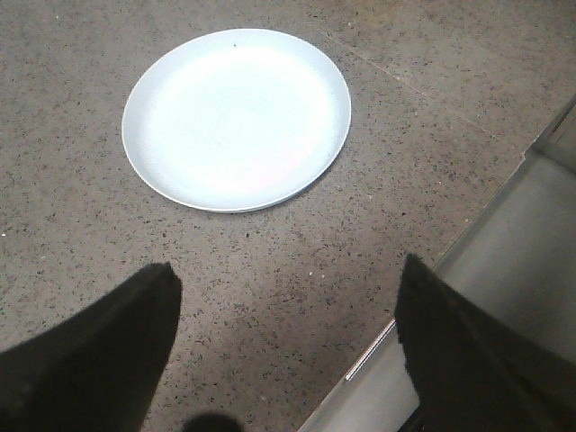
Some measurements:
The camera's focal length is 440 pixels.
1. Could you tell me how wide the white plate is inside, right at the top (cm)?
17
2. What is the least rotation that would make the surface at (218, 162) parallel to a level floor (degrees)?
1
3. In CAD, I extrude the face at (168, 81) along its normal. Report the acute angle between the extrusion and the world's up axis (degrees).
32
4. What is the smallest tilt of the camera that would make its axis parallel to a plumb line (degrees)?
27
